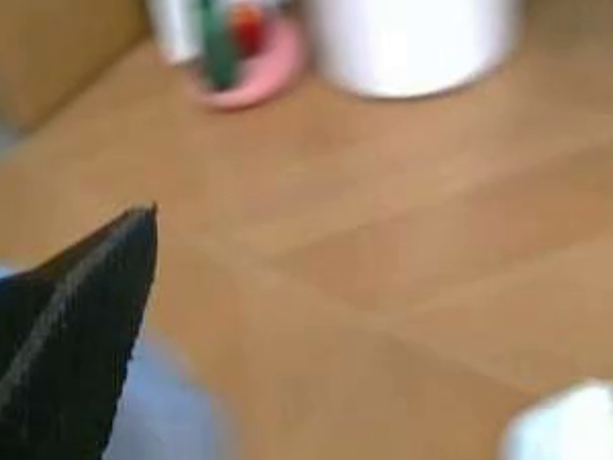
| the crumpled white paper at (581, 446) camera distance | 57.2 cm |
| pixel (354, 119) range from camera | 104.0 cm |
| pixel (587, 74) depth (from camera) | 97.1 cm |
